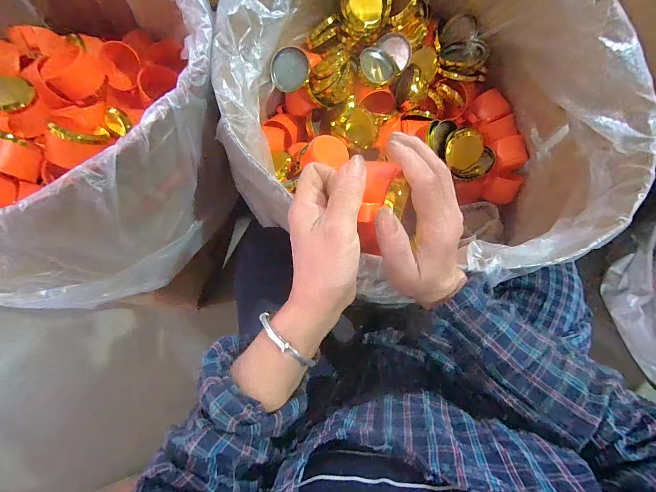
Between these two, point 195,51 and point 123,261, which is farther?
point 123,261

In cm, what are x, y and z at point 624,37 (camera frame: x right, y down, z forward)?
(42.4, -29.8, 41.3)

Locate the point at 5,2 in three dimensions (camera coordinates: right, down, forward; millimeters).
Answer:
(-651, -491, 583)

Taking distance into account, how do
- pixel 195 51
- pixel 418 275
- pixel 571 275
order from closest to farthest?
pixel 418 275
pixel 195 51
pixel 571 275

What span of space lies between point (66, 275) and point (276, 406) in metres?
0.387

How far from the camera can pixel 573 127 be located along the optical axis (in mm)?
475

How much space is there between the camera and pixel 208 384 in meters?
0.222

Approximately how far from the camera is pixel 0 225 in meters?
0.312

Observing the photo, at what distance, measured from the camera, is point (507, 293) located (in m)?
0.451

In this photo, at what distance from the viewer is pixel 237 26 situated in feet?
1.342

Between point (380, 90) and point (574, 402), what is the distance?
612mm

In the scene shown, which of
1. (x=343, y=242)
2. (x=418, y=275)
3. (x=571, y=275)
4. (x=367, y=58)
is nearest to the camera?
(x=343, y=242)

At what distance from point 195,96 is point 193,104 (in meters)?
0.011

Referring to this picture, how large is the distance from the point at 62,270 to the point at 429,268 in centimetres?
48.4

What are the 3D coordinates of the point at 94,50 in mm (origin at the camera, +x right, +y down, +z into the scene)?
(-498, -416, 615)

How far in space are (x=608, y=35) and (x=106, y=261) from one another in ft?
2.658

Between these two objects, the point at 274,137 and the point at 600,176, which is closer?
the point at 600,176

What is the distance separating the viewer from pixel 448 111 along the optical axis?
668 mm

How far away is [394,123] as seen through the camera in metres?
0.642

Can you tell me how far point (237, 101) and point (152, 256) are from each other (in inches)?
11.43

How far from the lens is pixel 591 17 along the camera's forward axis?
43.7cm

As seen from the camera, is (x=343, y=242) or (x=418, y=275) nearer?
(x=343, y=242)

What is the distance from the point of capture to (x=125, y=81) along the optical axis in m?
0.652
